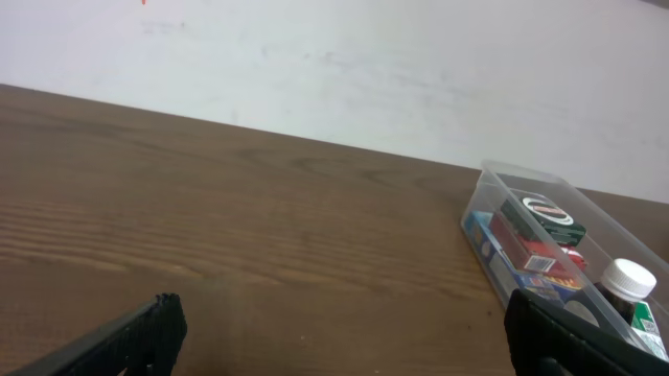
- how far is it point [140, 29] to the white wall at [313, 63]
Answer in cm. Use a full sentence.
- The estimated distance from the white wall at [313, 63] to point [140, 29] is 25.8 centimetres.
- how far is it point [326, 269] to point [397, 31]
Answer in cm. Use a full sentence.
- The estimated distance from point [397, 31] to point [326, 269] is 39.7 centimetres.
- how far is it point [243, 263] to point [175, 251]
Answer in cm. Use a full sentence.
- The estimated distance from point [175, 251] to point [243, 263] is 6.5 centimetres.
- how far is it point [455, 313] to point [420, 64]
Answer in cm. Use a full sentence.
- The estimated distance from point [420, 64] to point [455, 313] is 40.5 centimetres.
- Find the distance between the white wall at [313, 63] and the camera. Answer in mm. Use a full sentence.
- Looking through the camera, the white wall at [313, 63] is about 546 millimetres away.
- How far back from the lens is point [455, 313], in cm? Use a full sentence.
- From the lens, point [455, 313] is about 34.2 centimetres away.
